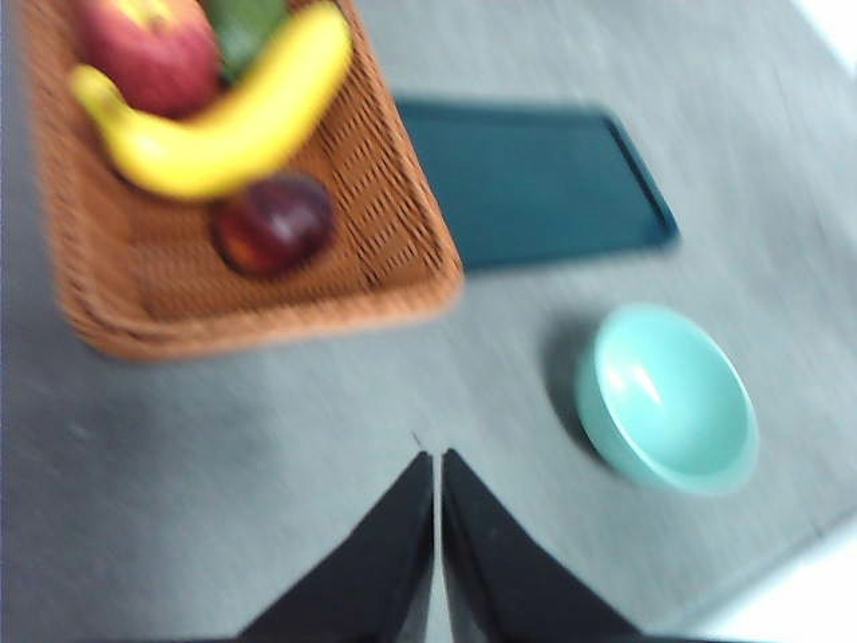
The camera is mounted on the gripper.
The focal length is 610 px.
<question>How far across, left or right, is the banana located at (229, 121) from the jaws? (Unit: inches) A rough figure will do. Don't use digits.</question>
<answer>Five inches to the left.</answer>
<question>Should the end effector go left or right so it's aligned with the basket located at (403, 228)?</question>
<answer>Left.</answer>
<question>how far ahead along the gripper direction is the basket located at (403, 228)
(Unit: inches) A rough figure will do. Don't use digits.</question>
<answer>Ten inches.</answer>
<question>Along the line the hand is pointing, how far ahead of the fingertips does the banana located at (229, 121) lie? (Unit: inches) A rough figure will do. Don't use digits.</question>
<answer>Ten inches.</answer>
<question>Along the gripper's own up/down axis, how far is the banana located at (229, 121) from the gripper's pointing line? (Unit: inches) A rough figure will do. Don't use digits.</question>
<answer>Two inches up.</answer>
